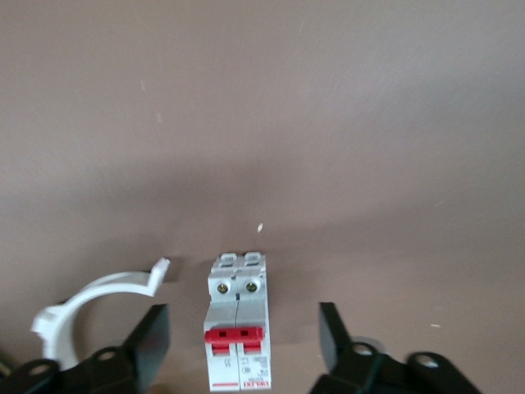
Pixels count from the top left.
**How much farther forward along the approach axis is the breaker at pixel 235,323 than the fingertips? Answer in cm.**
0.9 centimetres from the fingertips.

